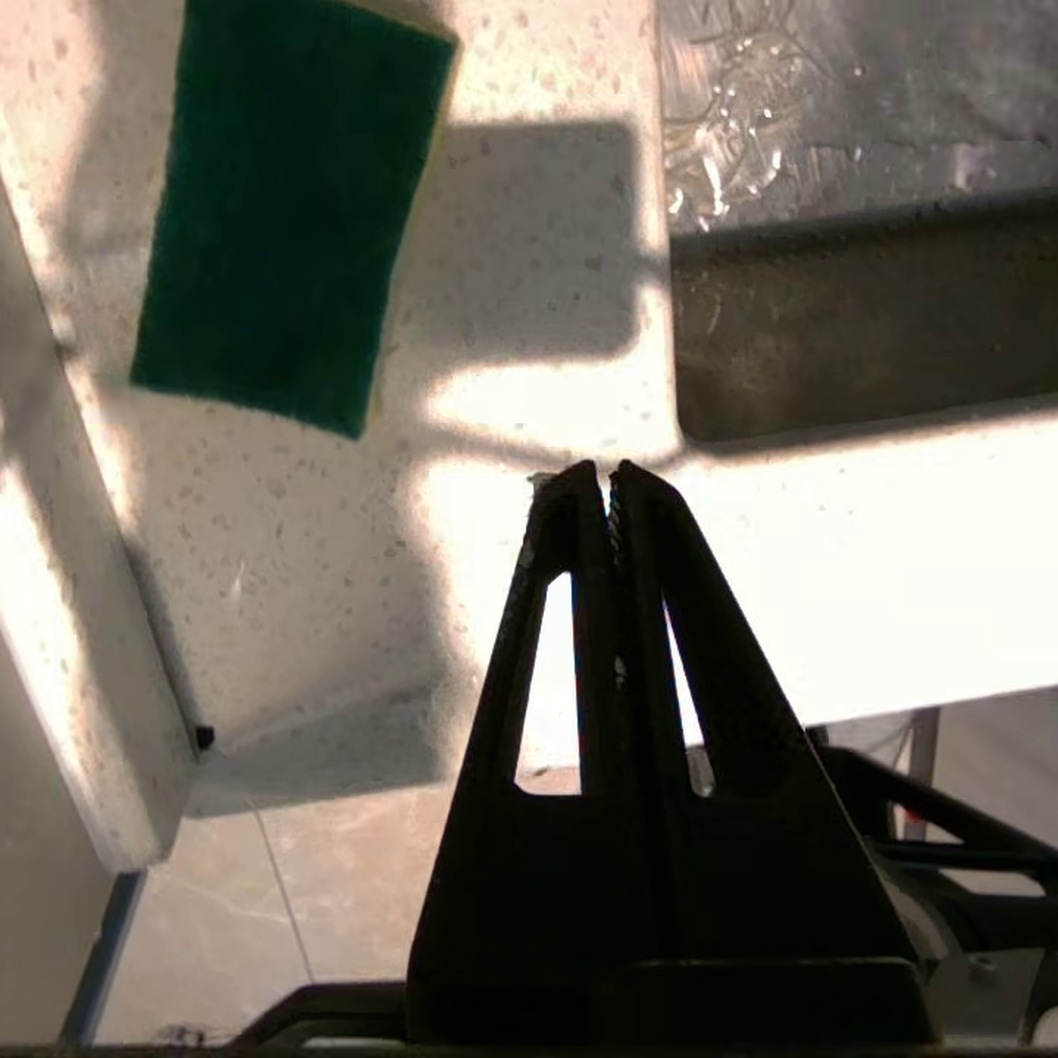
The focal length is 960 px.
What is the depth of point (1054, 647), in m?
0.310
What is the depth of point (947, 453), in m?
0.274
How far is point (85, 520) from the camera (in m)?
0.240
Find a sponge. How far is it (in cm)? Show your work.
Pixel: (310, 78)
Edge pixels: (166, 175), (402, 232)
Apparent size = √((402 − 166)² + (232 − 175)²) = 243 px
Real size ≈ 5.3 cm
Distance = focal length × real size / apparent size = 960 × 5.3 / 243 = 20.9 cm
